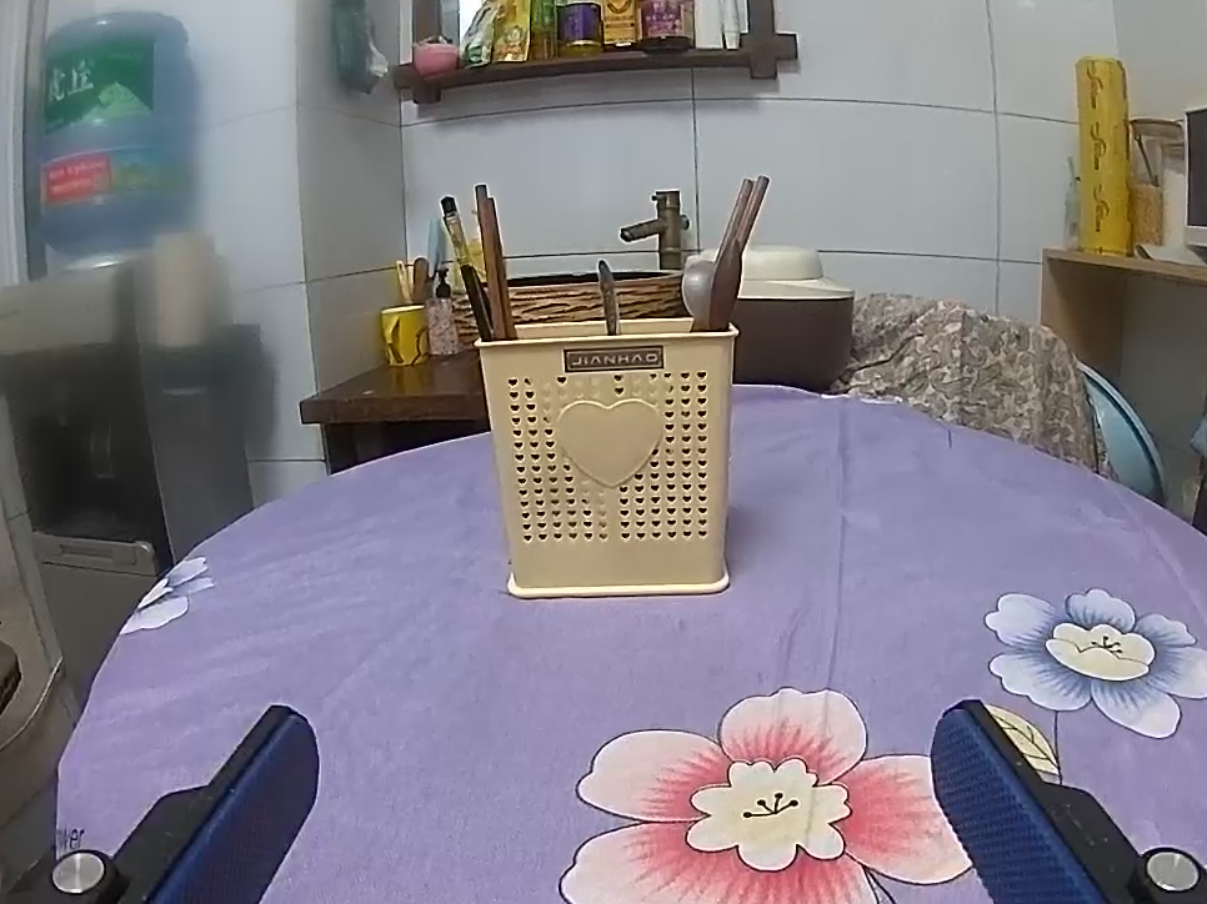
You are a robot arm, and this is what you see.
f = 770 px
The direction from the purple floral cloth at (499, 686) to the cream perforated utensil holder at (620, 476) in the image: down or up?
Up

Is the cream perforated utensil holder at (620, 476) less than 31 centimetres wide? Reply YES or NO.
YES

